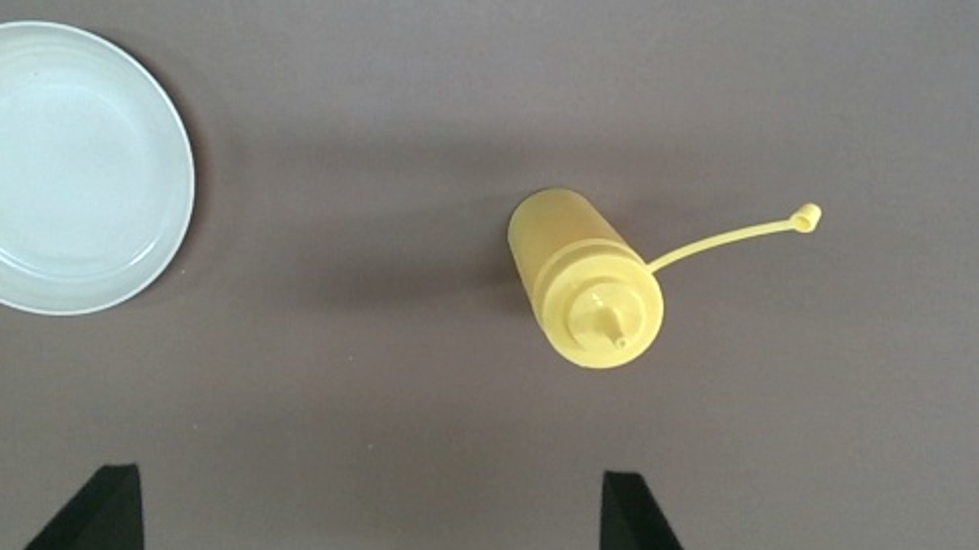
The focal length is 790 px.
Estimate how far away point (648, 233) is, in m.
0.555
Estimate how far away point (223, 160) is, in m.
0.543
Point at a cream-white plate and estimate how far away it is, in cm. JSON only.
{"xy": [45, 152], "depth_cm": 53.5}
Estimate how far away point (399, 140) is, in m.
0.540
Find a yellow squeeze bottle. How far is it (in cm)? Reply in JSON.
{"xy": [593, 292], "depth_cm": 38.6}
